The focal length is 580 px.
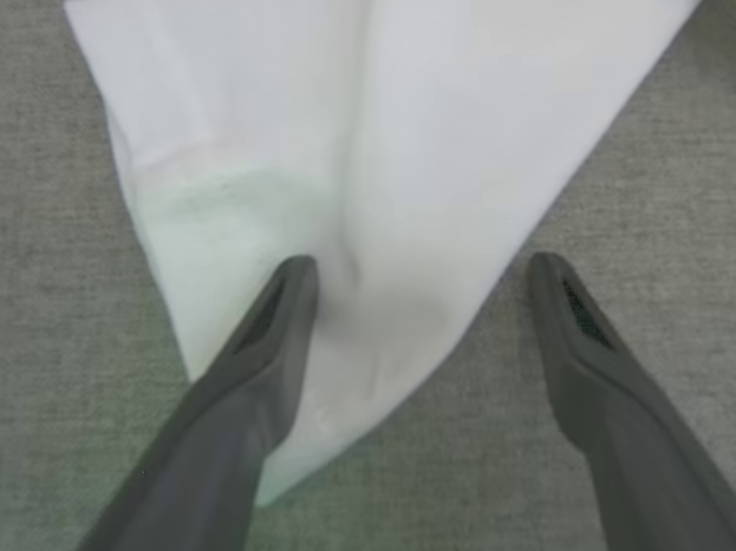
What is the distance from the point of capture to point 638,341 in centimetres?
9.8

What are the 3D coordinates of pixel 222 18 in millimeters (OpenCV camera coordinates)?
(-28, -50, 110)

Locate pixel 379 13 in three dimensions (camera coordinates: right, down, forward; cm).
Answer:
(0.2, -5.0, 10.5)

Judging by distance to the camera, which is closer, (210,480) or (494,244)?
(210,480)

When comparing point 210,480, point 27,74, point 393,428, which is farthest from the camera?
point 27,74

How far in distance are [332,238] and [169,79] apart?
4.3 centimetres

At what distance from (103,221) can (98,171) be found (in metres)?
0.010

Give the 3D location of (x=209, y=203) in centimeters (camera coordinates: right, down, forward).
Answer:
(-2.8, -1.3, 10.4)

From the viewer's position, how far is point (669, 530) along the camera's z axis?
63 mm

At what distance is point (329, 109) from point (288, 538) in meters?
0.075

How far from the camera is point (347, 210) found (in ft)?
0.336

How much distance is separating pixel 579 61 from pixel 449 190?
36mm

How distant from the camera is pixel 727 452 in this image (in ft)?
0.304

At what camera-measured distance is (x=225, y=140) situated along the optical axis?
0.343 ft

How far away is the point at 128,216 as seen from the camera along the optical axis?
0.107 m

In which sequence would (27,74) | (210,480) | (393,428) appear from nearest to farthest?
(210,480) < (393,428) < (27,74)

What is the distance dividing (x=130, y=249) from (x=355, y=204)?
4.2cm

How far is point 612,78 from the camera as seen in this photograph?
104 millimetres

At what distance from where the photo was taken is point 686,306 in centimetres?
9.8

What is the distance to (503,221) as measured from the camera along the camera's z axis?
0.102 metres

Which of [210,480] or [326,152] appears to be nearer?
[210,480]

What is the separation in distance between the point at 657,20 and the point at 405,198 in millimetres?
61
